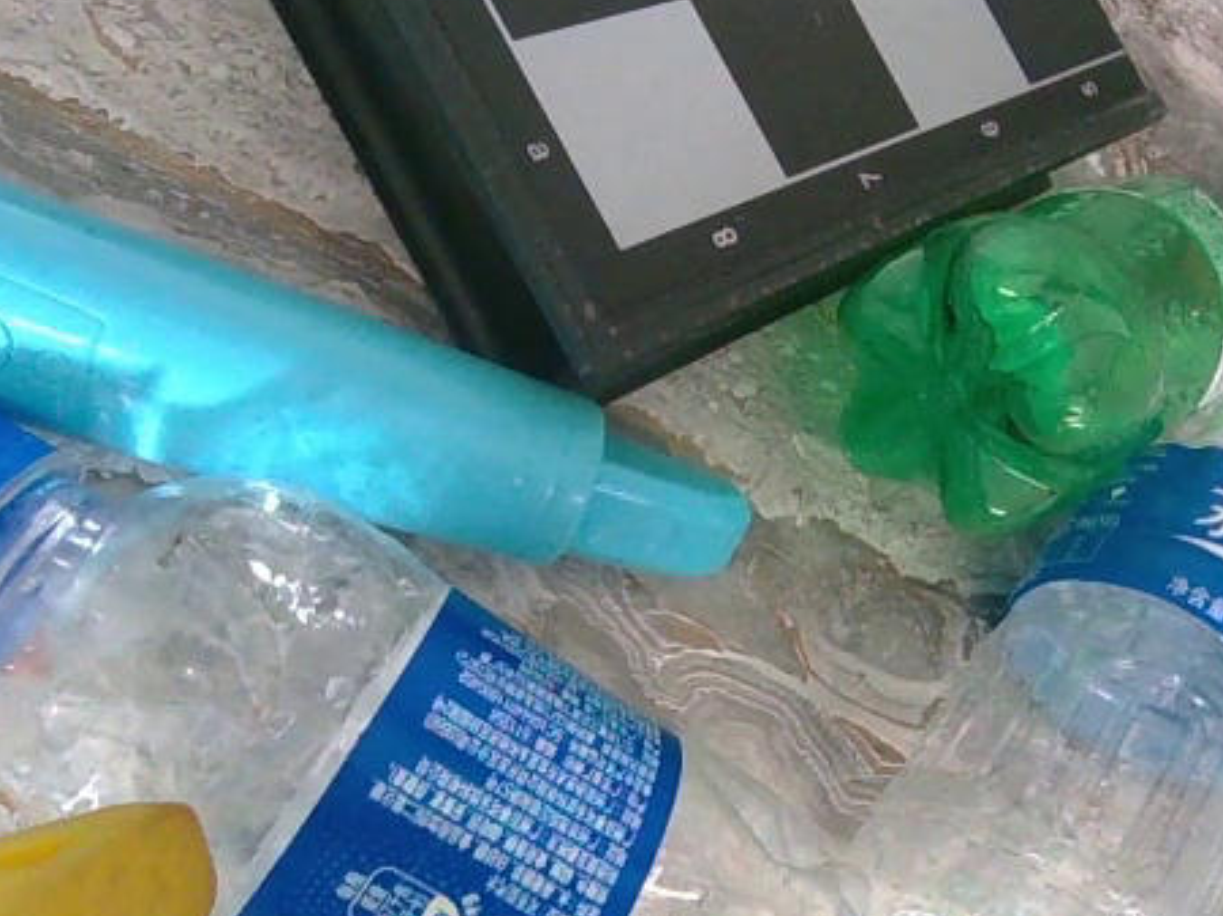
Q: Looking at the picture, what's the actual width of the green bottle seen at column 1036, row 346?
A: Somewhere near 0.054 meters.
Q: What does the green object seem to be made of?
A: It seems to be made of translucent plastic.
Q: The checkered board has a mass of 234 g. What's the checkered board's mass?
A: 234 g
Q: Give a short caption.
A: Several plastic items and a black-and-white checkered board lie on a patterned stone-like surface.
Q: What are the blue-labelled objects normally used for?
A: They are normally used for holding drinks.
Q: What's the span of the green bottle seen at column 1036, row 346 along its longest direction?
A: Around 0.088 meters, longest side.
